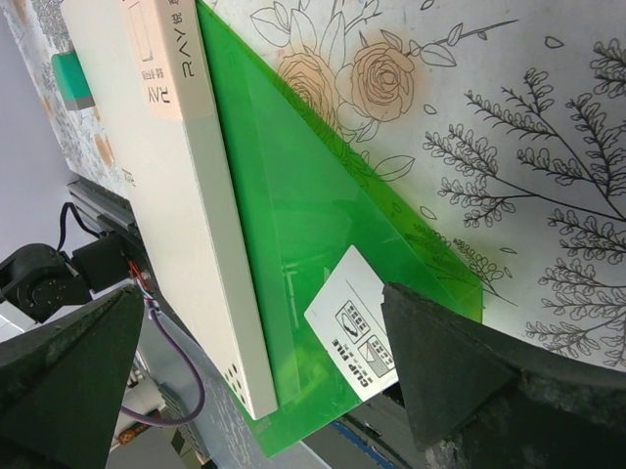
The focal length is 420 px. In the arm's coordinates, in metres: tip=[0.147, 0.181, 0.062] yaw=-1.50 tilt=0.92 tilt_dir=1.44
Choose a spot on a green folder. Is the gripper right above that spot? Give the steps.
Green folder: at (319, 205)
Going straight down, the gripper lands at: (354, 237)
Offset right in the picture: about -0.023 m
Offset up in the picture: about 0.002 m
Picture right, in the arm's axes = (cos(yaw), sin(yaw)) = (cos(-1.50), sin(-1.50)) = (0.071, -0.997)
Picture up, in the arm's axes = (-sin(yaw), cos(yaw)) = (0.997, 0.071)
Move = offset right * picture right + offset up * picture up = -0.023 * (0.071, -0.997) + 0.002 * (0.997, 0.071) = (0.000, 0.023) m
New position = tip + move = (0.147, 0.181) + (0.000, 0.023) = (0.147, 0.204) m
Distance to move = sqrt(0.000^2 + 0.023^2) = 0.023 m
Lined up (within 0.02 m)? 0.023 >= 0.02, so no
